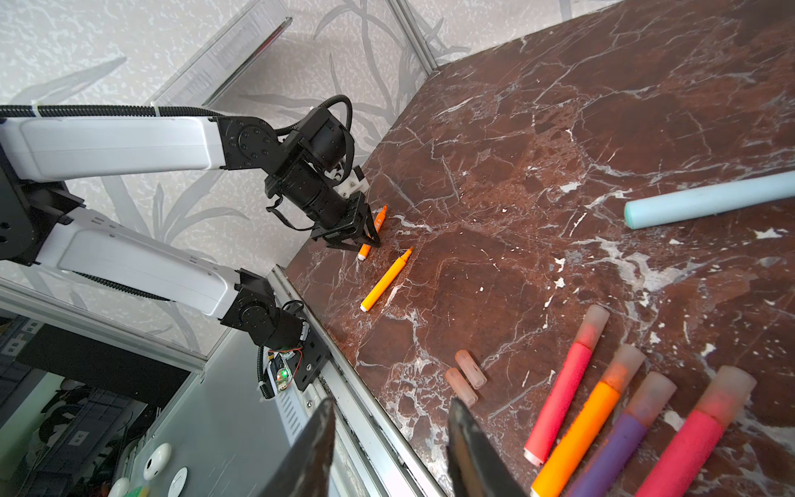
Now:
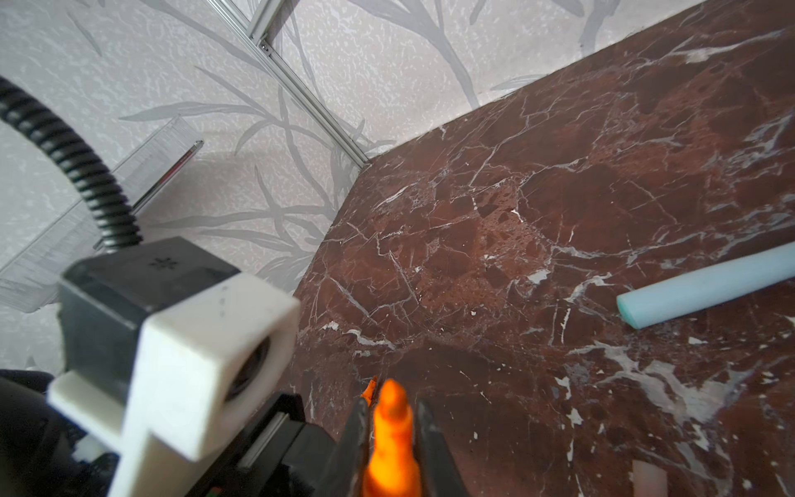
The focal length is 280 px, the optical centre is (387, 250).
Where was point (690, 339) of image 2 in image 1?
[671, 241]
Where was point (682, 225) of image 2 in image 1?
[713, 156]
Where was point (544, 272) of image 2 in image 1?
[576, 184]
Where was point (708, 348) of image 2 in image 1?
[681, 247]
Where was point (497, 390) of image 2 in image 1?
[507, 263]
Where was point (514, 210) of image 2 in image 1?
[569, 130]
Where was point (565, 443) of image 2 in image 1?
[546, 297]
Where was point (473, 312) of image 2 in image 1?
[504, 209]
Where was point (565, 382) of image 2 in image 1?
[562, 261]
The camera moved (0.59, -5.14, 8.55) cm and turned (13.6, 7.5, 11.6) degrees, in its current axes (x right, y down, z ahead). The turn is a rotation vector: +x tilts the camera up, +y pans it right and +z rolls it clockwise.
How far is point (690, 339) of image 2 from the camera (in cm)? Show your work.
Same point in image 1: (671, 241)
Lens distortion: small
Corrected for the turn = (671, 241) rotated by (-13.6, -7.5, -11.6) degrees = (604, 257)
Parallax in x = 604 - 690 = -86 px
Pixels from centre = 604 - 387 = 217 px
Depth = (focal length * move right - pixels from centre * move ahead) / parallax = (280 * 0.59 - 217 * 8.55) / (-86) = (165.2 - 1855.35) / (-86) = -1690.15 / (-86) = 19.7 cm
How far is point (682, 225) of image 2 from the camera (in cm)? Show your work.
Same point in image 1: (713, 156)
Lens distortion: small
Corrected for the turn = (713, 156) rotated by (-13.6, -7.5, -11.6) degrees = (607, 184)
Parallax in x = 607 - 682 = -75 px
Pixels from centre = 607 - 387 = 220 px
Depth = (focal length * move right - pixels from centre * move ahead) / parallax = (280 * 0.59 - 220 * 8.55) / (-75) = (165.2 - 1881) / (-75) = -1715.8 / (-75) = 22.9 cm
